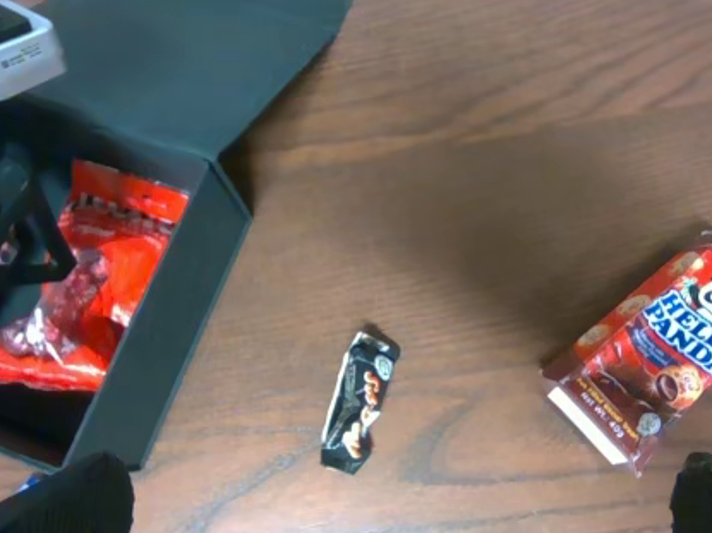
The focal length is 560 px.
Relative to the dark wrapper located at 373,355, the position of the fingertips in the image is lower.
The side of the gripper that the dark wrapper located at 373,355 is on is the left.
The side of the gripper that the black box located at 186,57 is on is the left.
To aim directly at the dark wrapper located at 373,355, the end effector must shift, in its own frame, down.
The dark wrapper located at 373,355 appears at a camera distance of 13.4 inches.
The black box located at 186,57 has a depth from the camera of 14.0 inches.
